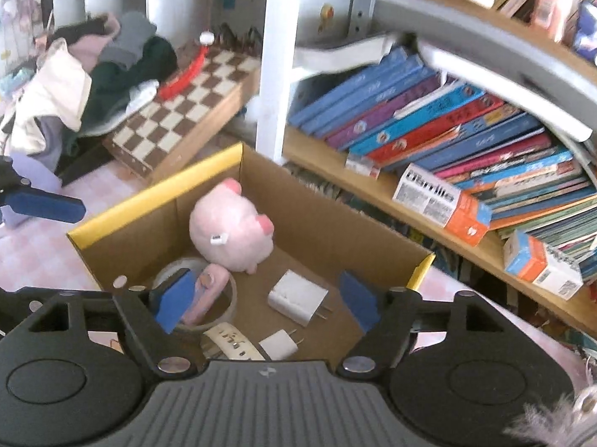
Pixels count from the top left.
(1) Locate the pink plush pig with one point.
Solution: 230,235
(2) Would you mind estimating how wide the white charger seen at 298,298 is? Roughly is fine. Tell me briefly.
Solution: About 50 mm.
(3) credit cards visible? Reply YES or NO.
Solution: NO.
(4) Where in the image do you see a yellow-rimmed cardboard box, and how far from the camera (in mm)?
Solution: 159,188, 286 mm
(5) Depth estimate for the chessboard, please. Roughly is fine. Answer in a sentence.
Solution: The depth is 464 mm.
